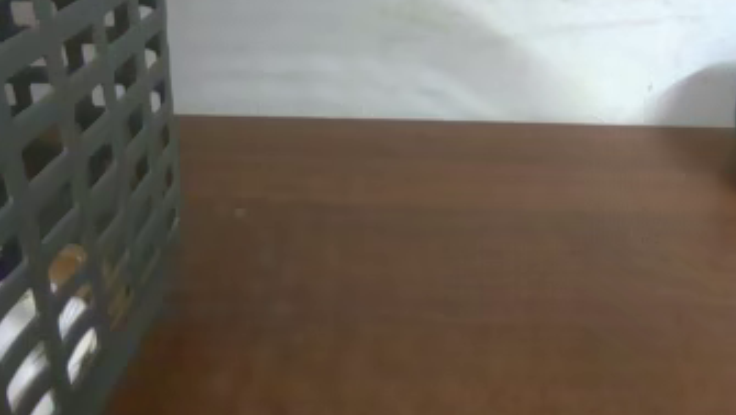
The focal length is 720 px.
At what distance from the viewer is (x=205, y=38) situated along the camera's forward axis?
2.082ft

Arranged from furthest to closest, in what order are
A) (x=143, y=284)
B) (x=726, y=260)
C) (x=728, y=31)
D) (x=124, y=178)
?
(x=728, y=31)
(x=726, y=260)
(x=143, y=284)
(x=124, y=178)

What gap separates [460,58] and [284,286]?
283 millimetres

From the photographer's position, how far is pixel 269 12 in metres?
0.615

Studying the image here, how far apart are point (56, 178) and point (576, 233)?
0.315 meters

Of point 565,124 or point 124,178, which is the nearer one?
point 124,178

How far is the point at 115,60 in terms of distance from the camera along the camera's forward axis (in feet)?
1.024

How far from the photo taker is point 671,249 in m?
0.439

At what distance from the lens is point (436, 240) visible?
0.461 meters

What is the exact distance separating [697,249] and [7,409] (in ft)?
1.258

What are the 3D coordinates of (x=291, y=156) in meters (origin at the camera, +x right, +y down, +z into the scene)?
(-0.059, -0.040, 0.579)

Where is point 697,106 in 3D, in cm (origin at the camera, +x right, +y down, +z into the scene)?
(28.8, -8.9, 59.6)

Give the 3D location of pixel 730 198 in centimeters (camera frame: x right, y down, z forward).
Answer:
(26.3, -0.7, 49.1)

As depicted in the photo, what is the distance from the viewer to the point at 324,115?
651mm

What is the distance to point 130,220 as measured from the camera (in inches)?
13.89

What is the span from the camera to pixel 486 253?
445mm

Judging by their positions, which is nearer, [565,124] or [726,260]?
[726,260]

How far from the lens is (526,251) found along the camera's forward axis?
1.462 ft

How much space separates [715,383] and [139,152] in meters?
0.303

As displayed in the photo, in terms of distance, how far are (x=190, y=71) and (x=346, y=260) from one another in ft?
0.957

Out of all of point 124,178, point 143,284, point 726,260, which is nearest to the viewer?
point 124,178

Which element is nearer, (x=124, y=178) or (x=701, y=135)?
(x=124, y=178)

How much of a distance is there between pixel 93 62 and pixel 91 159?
4.6cm
